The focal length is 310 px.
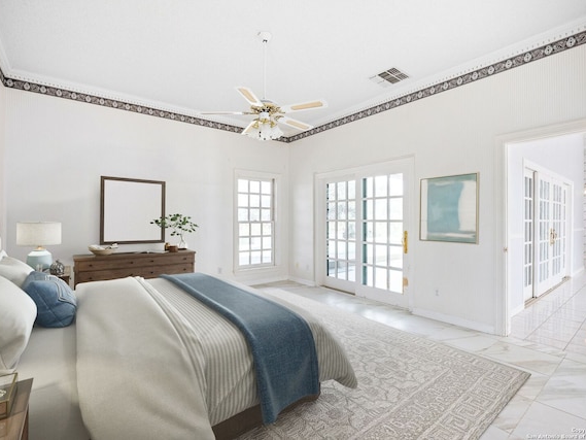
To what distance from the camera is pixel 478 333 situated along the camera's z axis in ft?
11.2

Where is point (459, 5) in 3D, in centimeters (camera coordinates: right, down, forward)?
(138, -177, 258)

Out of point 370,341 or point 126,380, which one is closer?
point 126,380

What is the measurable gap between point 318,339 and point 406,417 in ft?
2.44

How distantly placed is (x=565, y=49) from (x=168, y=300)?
4.13 metres

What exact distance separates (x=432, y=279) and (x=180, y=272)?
3.41 m

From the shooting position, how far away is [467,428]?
73.8 inches

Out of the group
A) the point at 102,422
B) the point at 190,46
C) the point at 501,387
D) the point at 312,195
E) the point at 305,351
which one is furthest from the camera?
the point at 312,195

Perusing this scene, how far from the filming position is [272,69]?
11.7 ft

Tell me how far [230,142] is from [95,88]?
82.4 inches

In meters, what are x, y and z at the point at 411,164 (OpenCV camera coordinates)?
(1.60, -0.75, 4.20)

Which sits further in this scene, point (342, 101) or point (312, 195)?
point (312, 195)

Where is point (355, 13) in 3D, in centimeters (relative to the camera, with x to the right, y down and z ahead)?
(53, -176, 264)

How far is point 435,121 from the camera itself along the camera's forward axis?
12.8 ft

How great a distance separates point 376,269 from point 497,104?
8.59 feet

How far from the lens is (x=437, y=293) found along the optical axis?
3881mm

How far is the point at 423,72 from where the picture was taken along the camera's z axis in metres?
3.74

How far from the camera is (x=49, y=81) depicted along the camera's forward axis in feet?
12.3

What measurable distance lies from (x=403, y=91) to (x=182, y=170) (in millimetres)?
3458

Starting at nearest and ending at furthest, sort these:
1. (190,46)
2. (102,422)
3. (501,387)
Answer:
(102,422) → (501,387) → (190,46)

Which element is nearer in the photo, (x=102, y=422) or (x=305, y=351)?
(x=102, y=422)

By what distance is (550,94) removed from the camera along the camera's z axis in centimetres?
301

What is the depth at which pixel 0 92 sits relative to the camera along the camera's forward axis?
3.34 m
